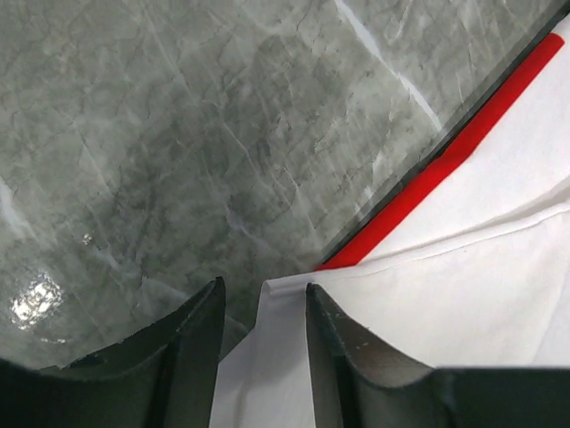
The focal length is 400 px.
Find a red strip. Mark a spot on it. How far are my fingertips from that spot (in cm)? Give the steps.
Where the fingertips would meet: at (264, 291), depth ≈ 14.9 cm
Red strip: at (464, 145), depth ≈ 16.4 cm
Forward = object depth - fingertip depth = 16.4 - 14.9 = 1.5 cm
Right of the fingertips ≈ 8.3 cm
Down from the fingertips ≈ -5.9 cm
Total distance = √(forward² + right² + down²) = √(1.5² + 8.3² + (-5.9)²) = 10.3 cm
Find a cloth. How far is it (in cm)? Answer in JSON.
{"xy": [486, 277], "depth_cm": 17.8}
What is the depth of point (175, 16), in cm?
13.6
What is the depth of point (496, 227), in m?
0.176
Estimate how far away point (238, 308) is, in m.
0.158
